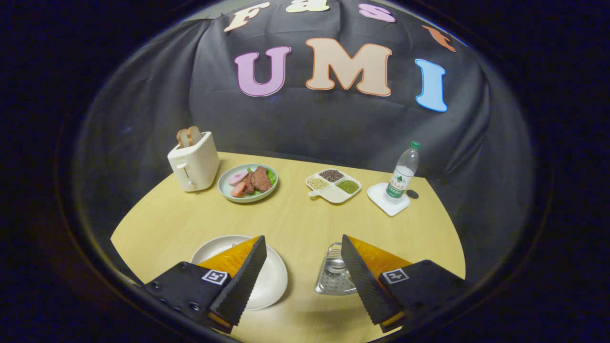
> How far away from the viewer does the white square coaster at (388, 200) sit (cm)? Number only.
45.6
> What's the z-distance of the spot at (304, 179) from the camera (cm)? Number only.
59.0
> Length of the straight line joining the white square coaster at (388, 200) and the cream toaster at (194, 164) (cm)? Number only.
64.7
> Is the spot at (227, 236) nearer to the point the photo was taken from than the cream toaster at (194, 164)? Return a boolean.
True
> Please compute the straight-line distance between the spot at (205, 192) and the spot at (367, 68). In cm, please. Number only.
85.6
